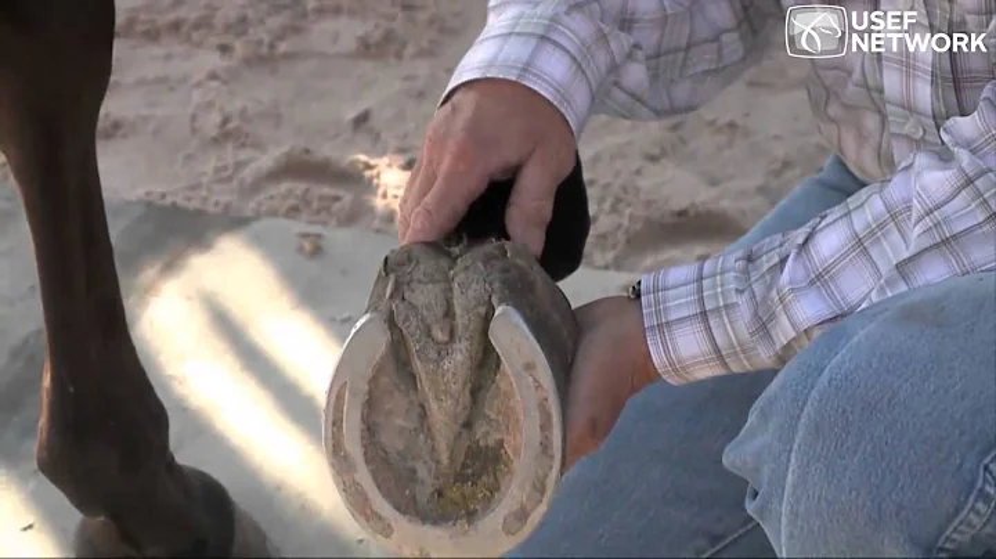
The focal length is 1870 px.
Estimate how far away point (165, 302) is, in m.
1.921
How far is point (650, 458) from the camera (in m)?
1.496
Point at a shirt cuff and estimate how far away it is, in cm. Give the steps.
Pixel: (541, 60)
Endpoints: (469, 49), (610, 71)
Size in the image = sqrt((610 - 469)^2 + (71 - 49)^2) = 143 px
Actual size: about 10.5 cm
Distance = focal length * actual size / size in the image = 1870 * 10.5 / 143 = 137.3 cm
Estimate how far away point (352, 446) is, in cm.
120.7
